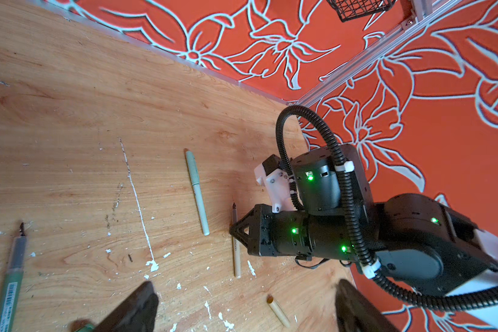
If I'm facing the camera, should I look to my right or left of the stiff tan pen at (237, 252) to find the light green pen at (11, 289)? Right
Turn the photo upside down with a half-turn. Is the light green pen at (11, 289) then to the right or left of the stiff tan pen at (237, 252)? Right
